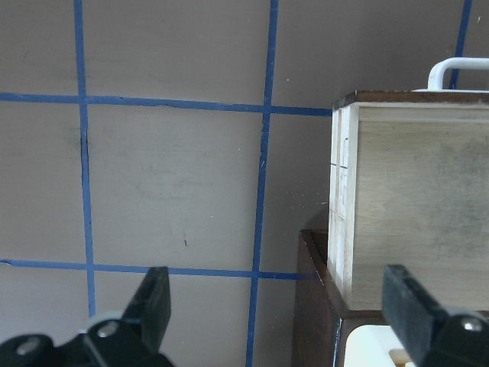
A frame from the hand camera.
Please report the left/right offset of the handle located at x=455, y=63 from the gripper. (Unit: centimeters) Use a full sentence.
The left/right displacement of the handle located at x=455, y=63 relative to the tool tip is 17 cm to the right.
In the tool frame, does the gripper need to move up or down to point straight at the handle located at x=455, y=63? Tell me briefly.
It's up.
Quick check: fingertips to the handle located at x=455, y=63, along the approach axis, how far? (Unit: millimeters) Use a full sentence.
The fingertips would draw even with the handle located at x=455, y=63 after a forward move of 196 mm.
